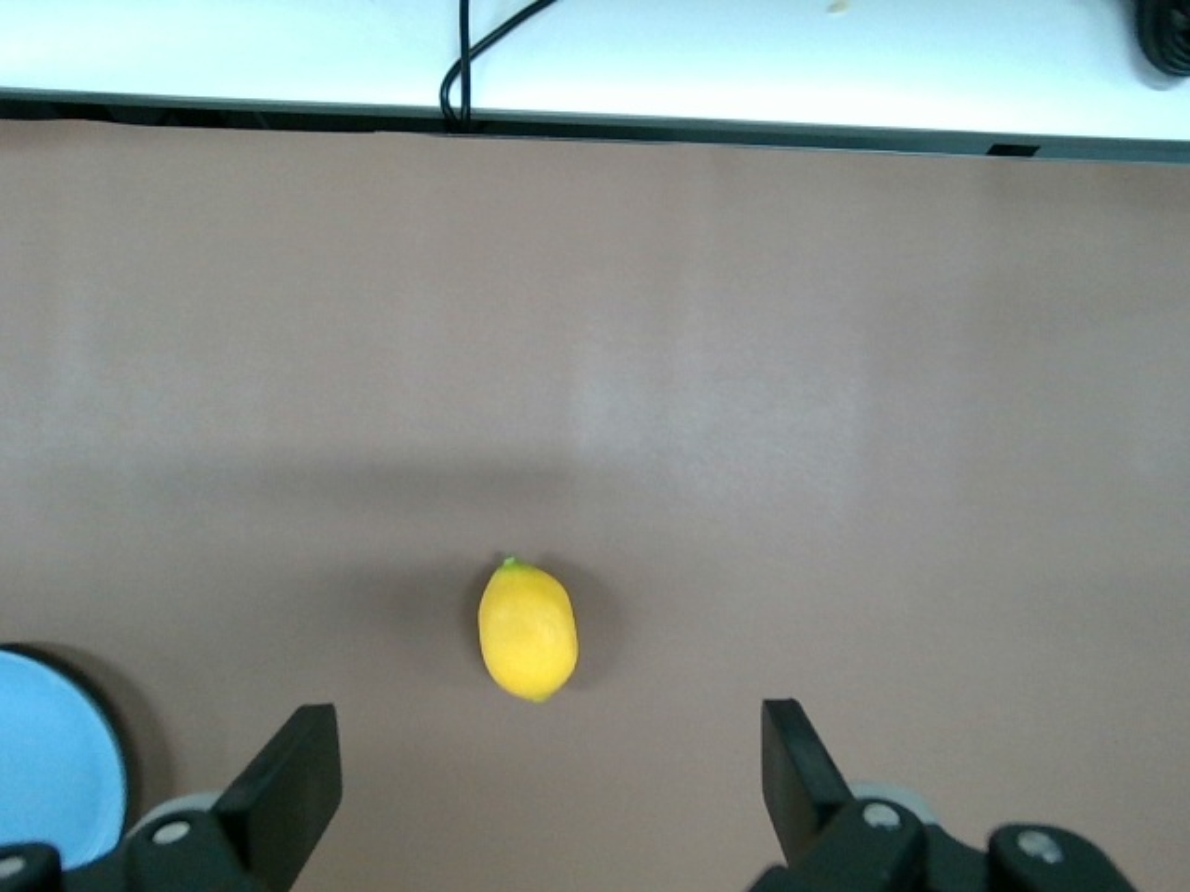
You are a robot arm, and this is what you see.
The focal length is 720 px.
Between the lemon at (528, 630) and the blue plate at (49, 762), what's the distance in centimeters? 34.5 cm
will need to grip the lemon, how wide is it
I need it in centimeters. 6.1 cm
